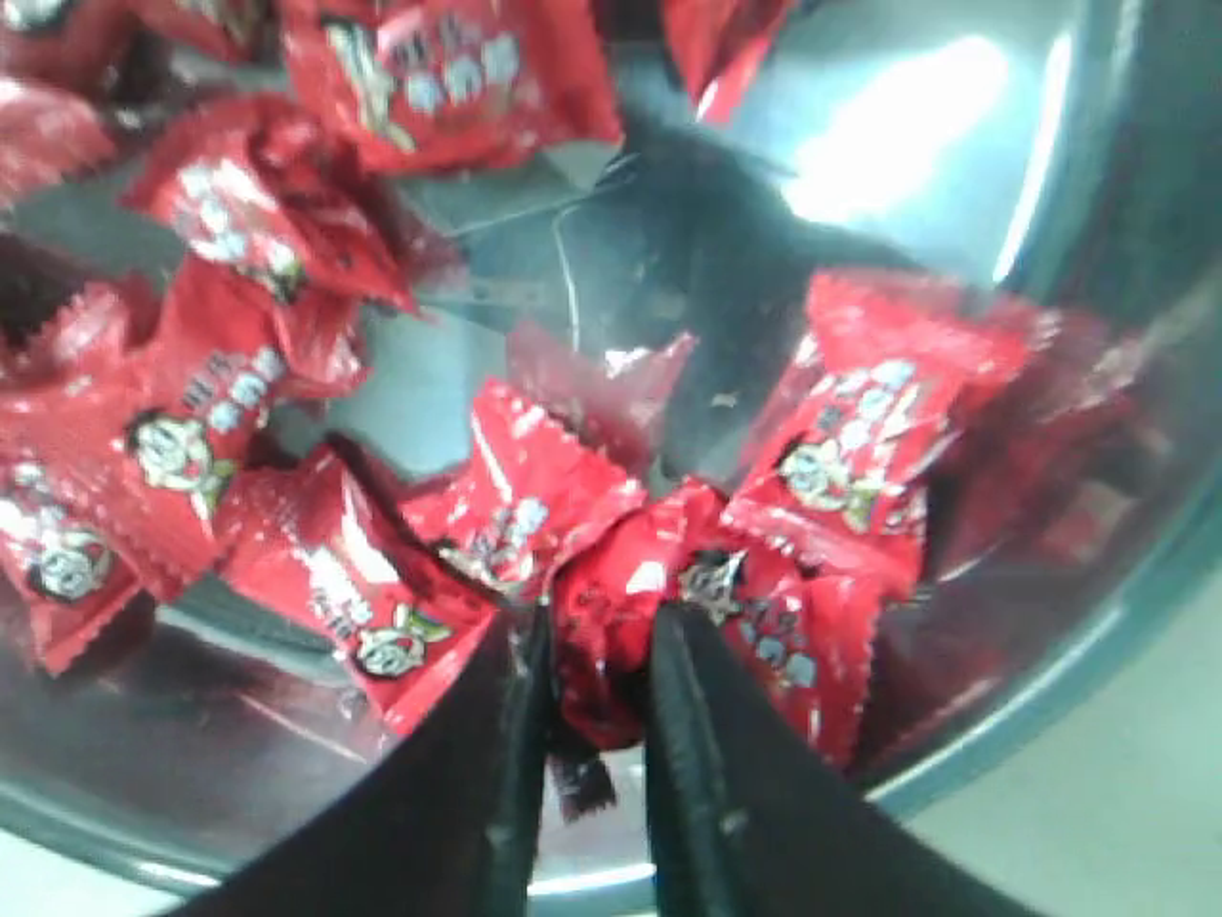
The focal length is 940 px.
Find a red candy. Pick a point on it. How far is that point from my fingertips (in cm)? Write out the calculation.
Where the fingertips would meet: pixel (603, 668), depth ≈ 12.0 cm
Red candy: pixel (434, 85), depth ≈ 10.8 cm
Forward = object depth - fingertip depth = 10.8 - 12.0 = -1.2 cm
Right of the fingertips ≈ -1.9 cm
Down from the fingertips ≈ -7.0 cm
Distance = √(forward² + right² + down²) = √((-1.2)² + (-1.9)² + (-7.0)²) = 7.4 cm
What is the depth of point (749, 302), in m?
0.139
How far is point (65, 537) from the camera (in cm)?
14.7
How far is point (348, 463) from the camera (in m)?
0.157
